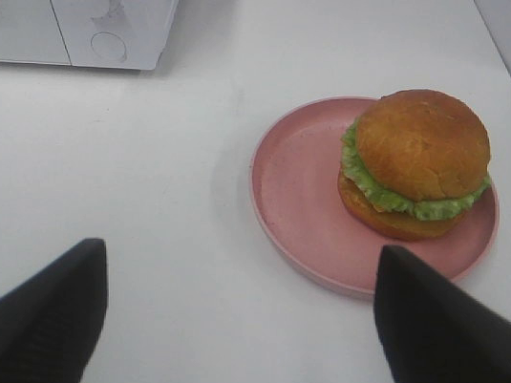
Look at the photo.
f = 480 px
fingertips to the burger located at column 417, row 159 along approach axis (millimetres):
209
the burger located at column 417, row 159 L-R distance from jaws (millimetres):
124 right
TCP lateral offset to the pink plate located at column 304, row 198 (millimetres):
55 right
the pink plate located at column 304, row 198 depth (from camera) (millimetres):
416
